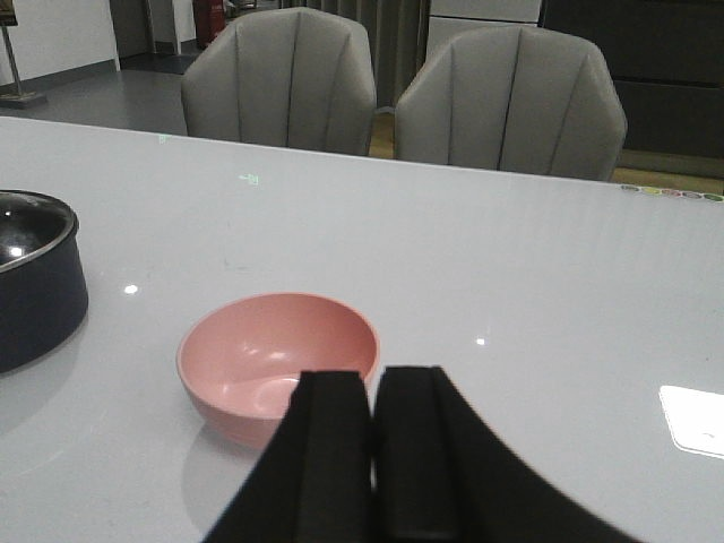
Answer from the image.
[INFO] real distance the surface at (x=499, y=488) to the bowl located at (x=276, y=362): 14.2 inches
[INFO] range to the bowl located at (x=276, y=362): 16.7 inches
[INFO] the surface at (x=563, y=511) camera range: 2.7 inches
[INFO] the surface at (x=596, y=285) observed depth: 22.5 inches
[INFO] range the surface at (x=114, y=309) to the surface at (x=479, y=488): 19.2 inches
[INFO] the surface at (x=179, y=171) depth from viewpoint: 32.0 inches
